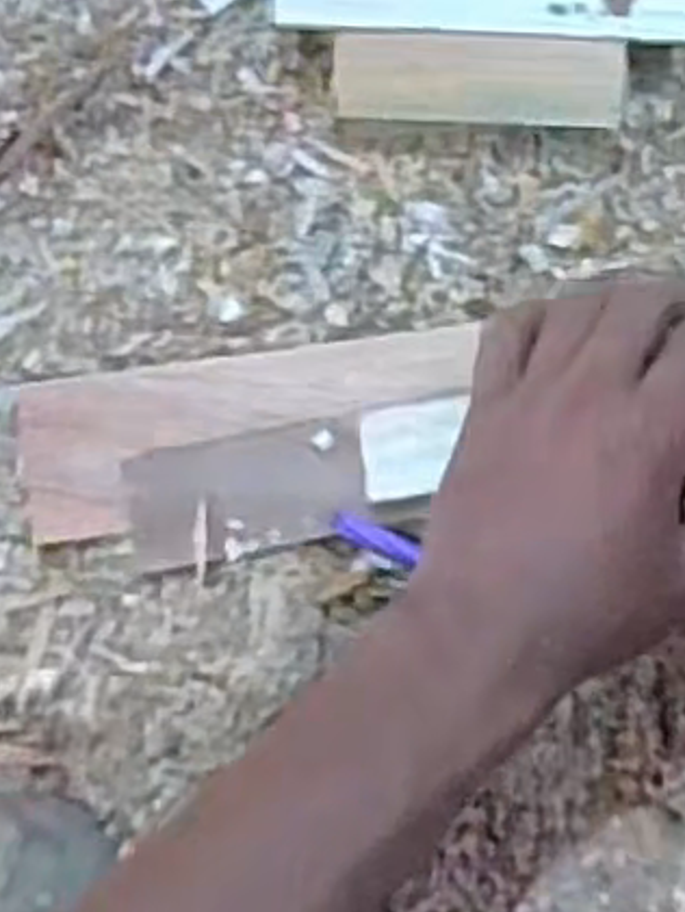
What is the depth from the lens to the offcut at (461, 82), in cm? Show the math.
Opposite edges: (330, 77), (628, 88)
Physical size parallel to the image plane ≈ 10.7 cm
Size in the image = √((628 - 330)² + (88 - 77)²) = 298 px
Focal length ≈ 1400 px
Depth = focal length × physical size / size in the image = 1400 × 10.7 / 298 = 50.3 cm
